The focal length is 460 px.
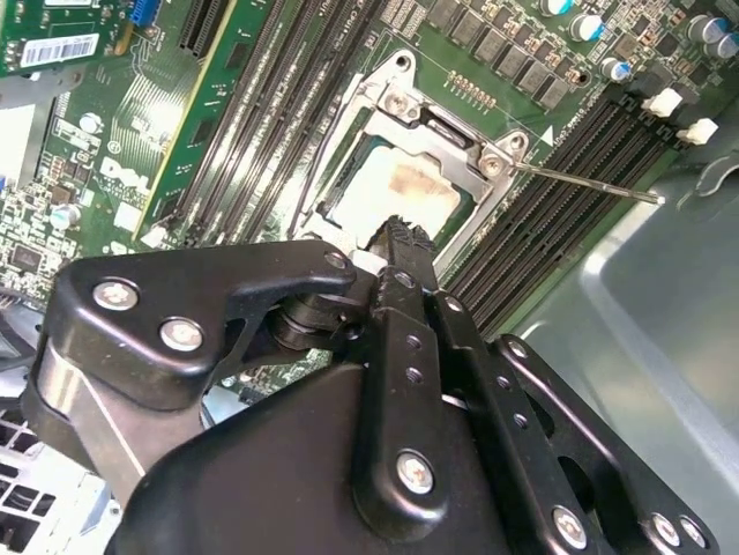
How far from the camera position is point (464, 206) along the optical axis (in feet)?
0.636

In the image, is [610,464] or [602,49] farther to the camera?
[602,49]

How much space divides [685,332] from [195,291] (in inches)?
6.41

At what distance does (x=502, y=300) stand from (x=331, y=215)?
0.094 meters

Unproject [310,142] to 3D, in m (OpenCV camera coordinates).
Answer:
(-0.023, -0.053, 0.183)

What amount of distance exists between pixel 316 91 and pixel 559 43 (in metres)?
0.091

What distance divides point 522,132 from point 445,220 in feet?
0.151

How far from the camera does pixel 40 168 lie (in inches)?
7.41

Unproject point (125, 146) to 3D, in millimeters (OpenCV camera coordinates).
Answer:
(-98, -52, 184)

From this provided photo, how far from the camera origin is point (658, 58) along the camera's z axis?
0.557 ft

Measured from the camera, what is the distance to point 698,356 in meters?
0.150

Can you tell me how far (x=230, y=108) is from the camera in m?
0.174

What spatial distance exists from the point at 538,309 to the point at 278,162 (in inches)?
5.56

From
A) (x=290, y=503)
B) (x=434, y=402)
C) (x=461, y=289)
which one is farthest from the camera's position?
(x=461, y=289)

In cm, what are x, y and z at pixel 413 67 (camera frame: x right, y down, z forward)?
(1.7, -7.7, 16.9)

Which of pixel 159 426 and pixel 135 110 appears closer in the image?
pixel 159 426

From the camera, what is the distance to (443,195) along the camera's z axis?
18.9cm

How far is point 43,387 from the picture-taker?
72 mm

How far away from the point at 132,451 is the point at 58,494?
22.4 cm

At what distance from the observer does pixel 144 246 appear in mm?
208

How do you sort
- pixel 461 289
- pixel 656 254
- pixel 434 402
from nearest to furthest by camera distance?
pixel 434 402 → pixel 656 254 → pixel 461 289

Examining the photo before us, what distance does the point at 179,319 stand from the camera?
7.1 centimetres

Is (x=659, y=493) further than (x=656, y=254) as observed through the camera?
No
